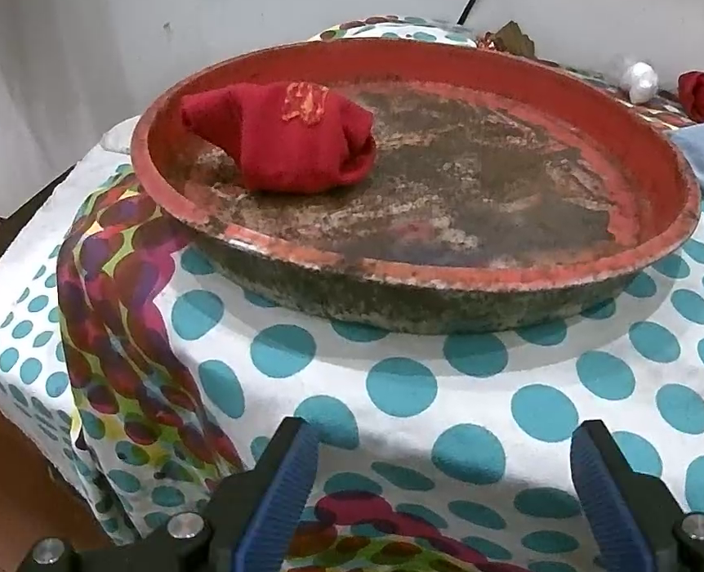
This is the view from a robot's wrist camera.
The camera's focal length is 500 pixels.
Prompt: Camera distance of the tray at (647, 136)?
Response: 28.3 cm.

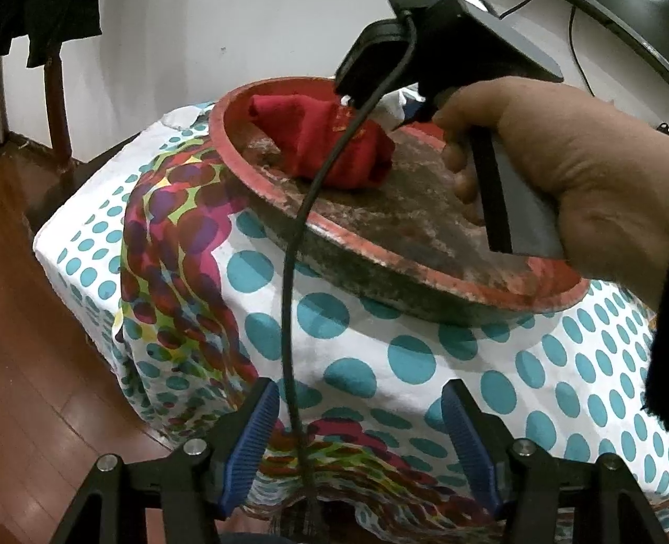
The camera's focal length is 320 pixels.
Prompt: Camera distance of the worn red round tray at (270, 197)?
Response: 13.2 cm.

